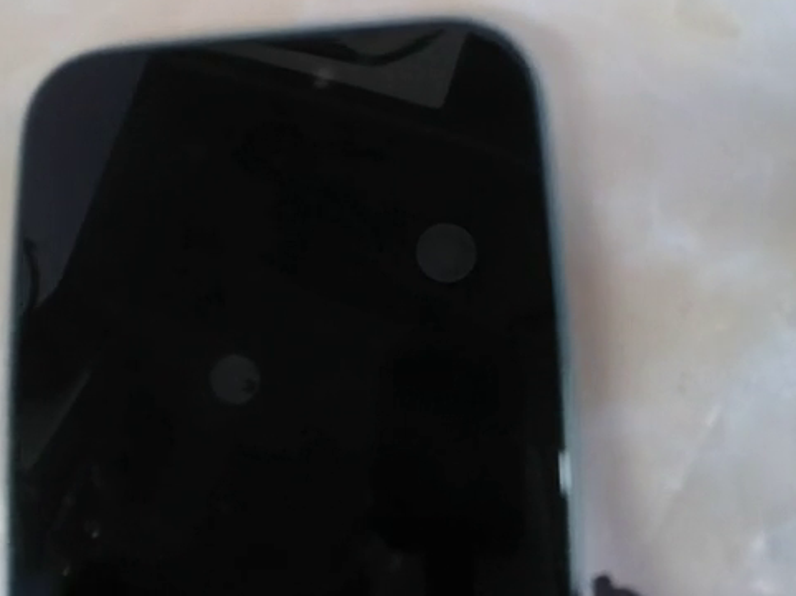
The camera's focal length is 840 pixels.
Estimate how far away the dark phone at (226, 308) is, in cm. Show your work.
Actual span ≈ 7.0 cm
Opposite edges: (15, 308), (555, 308)
Span in pixels = 555 − 15 = 540 px
Depth = focal length × actual span ÷ span in pixels = 840 × 7.0 ÷ 540 = 10.9 cm
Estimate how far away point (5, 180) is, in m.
0.119
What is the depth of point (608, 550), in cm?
10.1
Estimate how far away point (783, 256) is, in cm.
10.9
